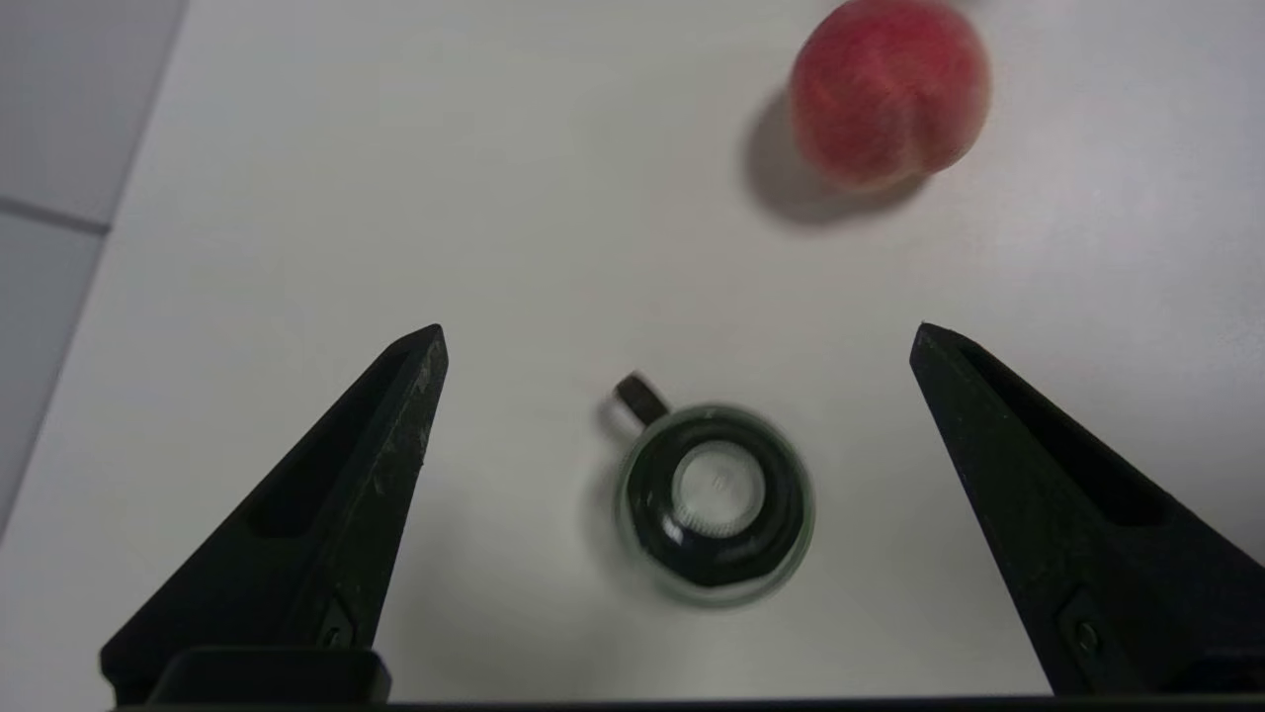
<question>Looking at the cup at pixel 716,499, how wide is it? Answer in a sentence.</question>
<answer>The real width of the cup at pixel 716,499 is roughly 7.3 cm.</answer>
